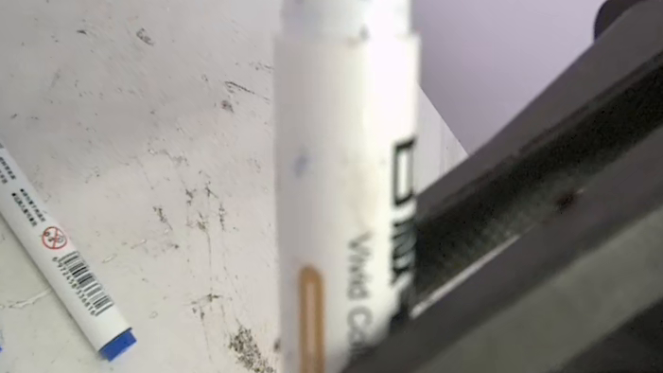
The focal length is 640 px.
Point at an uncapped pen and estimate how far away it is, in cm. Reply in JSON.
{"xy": [348, 91], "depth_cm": 5.5}
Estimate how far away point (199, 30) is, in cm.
38.3
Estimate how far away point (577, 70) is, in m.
0.098
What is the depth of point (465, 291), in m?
0.064
